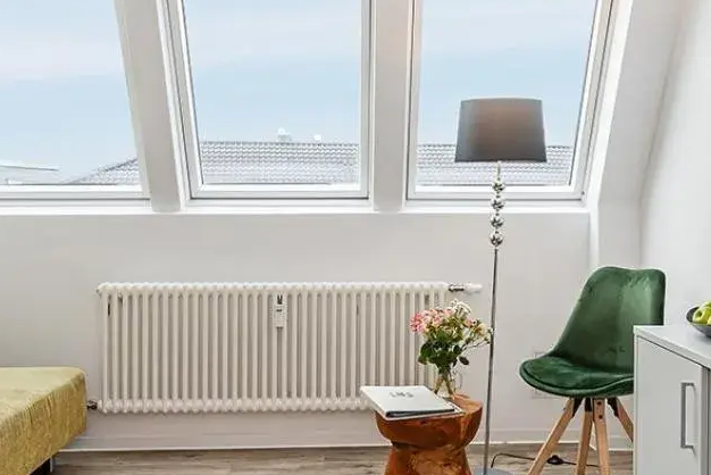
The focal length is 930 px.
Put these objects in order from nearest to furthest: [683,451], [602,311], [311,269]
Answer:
1. [683,451]
2. [602,311]
3. [311,269]

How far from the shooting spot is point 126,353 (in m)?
4.31

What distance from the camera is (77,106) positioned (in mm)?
4387

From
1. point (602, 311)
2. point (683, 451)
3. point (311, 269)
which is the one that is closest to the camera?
point (683, 451)

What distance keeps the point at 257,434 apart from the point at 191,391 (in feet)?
1.25

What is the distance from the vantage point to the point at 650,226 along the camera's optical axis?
14.0 feet

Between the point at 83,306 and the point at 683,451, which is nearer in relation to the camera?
the point at 683,451

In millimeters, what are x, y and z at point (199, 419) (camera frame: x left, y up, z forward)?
(741, -861, 4396)

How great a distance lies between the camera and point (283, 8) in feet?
13.8

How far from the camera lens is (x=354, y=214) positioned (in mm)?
4456

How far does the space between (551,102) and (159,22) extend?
189cm

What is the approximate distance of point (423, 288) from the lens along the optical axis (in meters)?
4.36

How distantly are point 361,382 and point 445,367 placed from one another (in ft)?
2.86

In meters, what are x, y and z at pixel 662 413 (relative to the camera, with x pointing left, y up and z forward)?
(-0.89, -0.51, 2.71)

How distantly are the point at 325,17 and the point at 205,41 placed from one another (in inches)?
22.5

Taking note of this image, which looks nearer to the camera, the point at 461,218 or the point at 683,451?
the point at 683,451

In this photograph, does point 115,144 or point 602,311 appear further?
point 115,144

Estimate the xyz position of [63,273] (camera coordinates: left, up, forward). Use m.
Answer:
(1.38, -0.17, 4.37)

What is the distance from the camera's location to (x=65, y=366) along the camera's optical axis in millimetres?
4350

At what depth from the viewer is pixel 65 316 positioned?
4.37 m

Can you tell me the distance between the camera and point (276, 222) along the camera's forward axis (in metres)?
4.43

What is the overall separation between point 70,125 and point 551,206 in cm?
238

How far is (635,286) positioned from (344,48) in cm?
170
